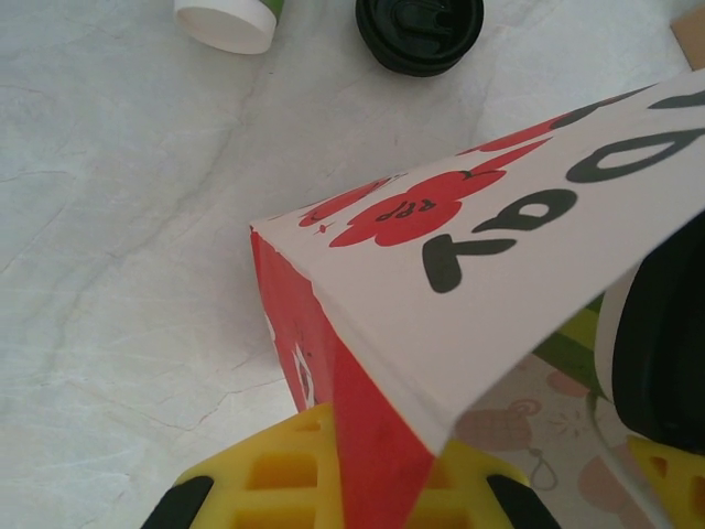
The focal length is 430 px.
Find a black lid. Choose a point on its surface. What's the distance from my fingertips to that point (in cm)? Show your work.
Where the fingertips would meet: at (349, 429), depth ≈ 9.3 cm
Black lid: at (416, 38), depth ≈ 31.3 cm
Forward = object depth - fingertip depth = 31.3 - 9.3 = 22.0 cm
Right of the fingertips ≈ 5.1 cm
Down from the fingertips ≈ -20.1 cm
Distance = √(forward² + right² + down²) = √(22.0² + 5.1² + (-20.1)²) = 30.2 cm
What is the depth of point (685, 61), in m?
0.385
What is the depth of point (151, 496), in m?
0.289
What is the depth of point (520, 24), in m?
0.353
